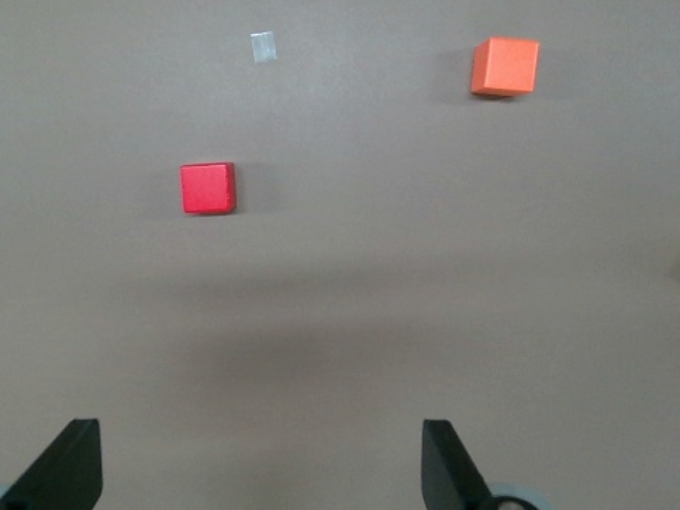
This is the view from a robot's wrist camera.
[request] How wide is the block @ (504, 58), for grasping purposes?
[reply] about 60mm
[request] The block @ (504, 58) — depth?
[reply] about 531mm
